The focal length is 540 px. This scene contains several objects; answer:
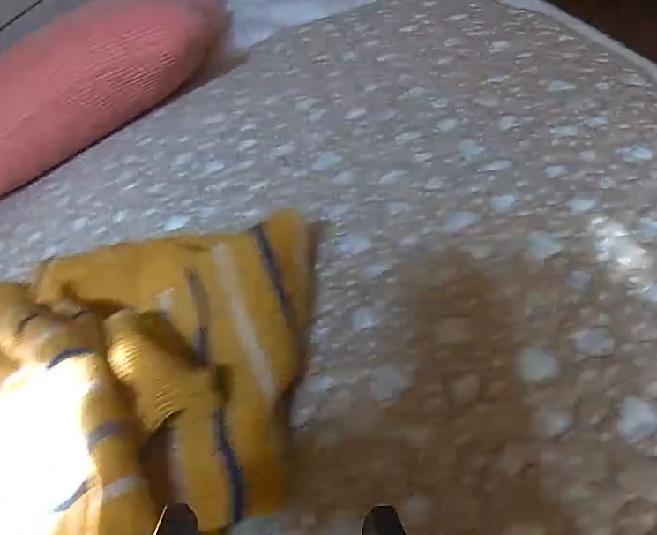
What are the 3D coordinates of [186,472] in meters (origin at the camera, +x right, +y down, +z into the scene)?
(-0.051, 0.073, 0.181)

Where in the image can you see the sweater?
(76,423)

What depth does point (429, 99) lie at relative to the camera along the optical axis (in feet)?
1.238

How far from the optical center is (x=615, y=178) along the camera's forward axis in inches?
10.07

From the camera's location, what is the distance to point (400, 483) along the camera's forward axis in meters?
0.181

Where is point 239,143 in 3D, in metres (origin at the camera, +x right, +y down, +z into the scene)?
(-0.070, -0.102, 0.431)

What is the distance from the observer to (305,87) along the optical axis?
467 mm

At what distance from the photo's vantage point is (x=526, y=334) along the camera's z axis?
20.9 cm

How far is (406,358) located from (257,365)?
0.062 meters

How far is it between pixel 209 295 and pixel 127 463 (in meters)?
0.098

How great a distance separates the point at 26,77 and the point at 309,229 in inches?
17.26

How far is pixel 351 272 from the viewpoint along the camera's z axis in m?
0.272

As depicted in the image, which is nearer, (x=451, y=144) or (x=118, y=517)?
(x=118, y=517)

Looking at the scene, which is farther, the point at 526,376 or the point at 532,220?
the point at 532,220

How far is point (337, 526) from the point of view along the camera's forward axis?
6.93 inches

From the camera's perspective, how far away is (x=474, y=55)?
41.2cm

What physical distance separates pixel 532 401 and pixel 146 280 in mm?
218

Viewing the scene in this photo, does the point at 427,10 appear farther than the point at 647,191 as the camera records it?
Yes
